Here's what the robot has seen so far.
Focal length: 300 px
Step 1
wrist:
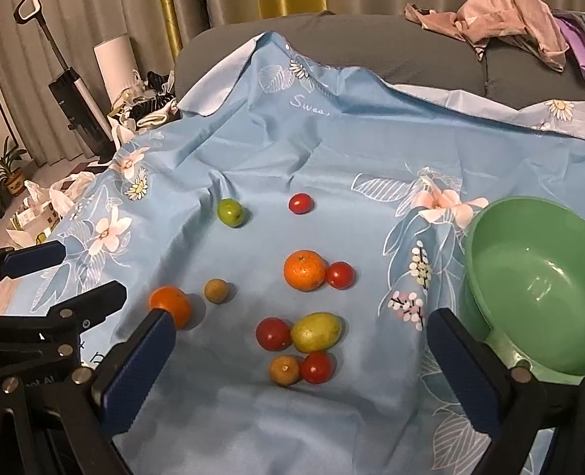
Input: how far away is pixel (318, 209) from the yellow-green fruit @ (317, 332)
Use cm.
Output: 18.9
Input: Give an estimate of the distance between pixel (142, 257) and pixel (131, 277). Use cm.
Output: 3.4
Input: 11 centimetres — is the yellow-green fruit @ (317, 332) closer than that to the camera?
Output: no
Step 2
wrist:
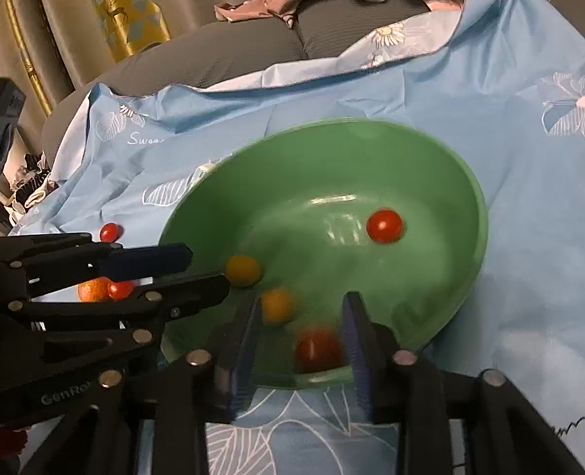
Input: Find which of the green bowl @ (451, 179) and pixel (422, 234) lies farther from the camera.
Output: pixel (422, 234)
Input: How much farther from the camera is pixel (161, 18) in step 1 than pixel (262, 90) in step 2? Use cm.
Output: 40.5
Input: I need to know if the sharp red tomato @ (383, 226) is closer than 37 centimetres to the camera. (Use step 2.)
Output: yes
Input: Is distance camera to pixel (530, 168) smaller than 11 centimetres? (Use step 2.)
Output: no
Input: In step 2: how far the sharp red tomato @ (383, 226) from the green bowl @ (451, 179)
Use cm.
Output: 6.8
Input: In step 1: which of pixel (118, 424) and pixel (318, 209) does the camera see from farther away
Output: pixel (318, 209)
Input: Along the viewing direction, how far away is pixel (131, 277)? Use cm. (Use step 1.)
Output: 34.1
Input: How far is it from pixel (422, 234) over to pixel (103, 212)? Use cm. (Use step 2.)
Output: 39.5
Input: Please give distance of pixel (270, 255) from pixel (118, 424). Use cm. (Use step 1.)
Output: 28.9
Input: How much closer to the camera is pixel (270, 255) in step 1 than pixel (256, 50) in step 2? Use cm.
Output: 16.2
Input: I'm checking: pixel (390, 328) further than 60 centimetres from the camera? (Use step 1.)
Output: no
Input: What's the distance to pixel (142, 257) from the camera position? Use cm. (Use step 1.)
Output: 36.4
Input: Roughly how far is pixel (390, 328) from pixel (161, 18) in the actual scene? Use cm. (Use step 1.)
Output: 136.7
